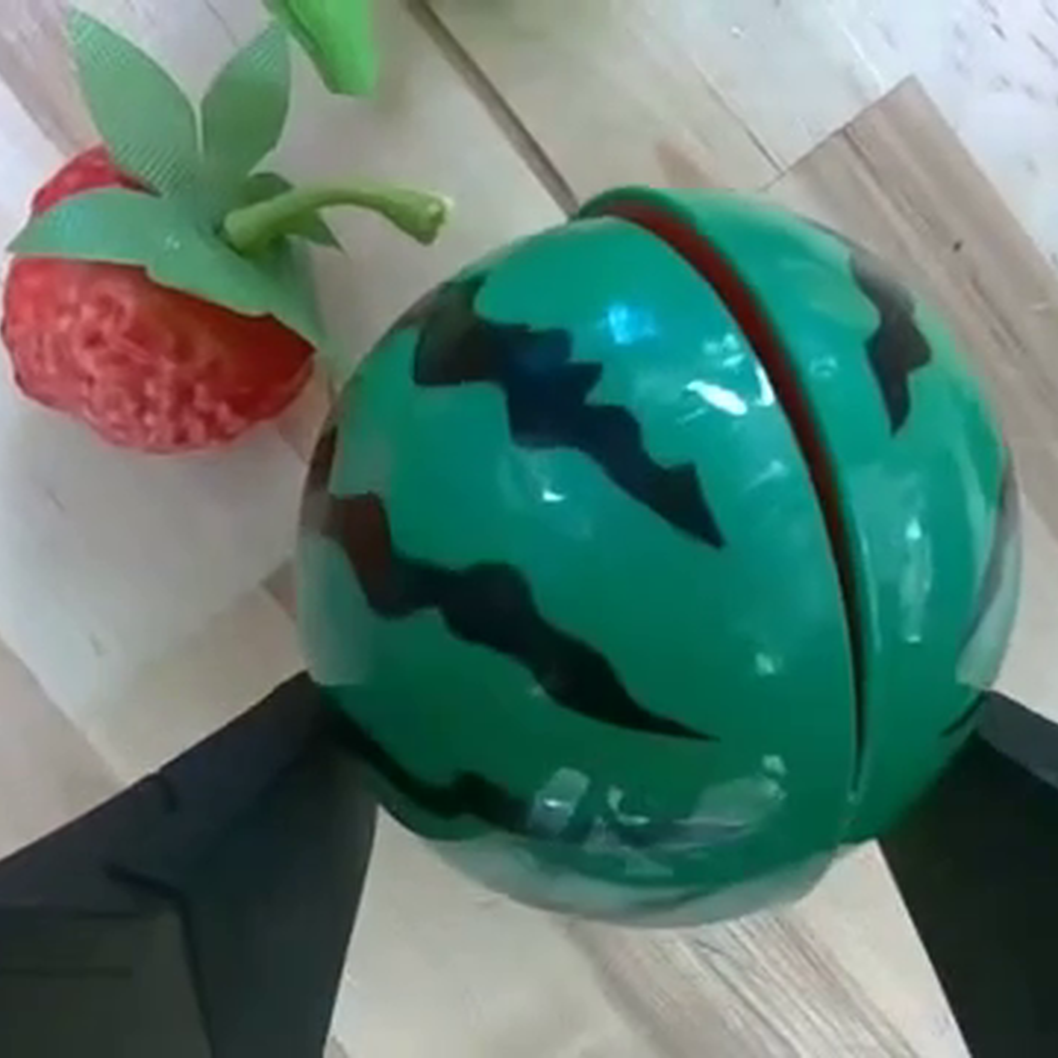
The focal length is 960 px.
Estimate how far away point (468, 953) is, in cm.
12.3
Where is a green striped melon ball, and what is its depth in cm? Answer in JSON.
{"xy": [630, 530], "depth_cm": 6.5}
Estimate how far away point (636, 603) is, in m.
0.07
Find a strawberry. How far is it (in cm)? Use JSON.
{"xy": [130, 327], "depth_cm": 9.0}
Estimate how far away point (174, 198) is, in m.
0.09
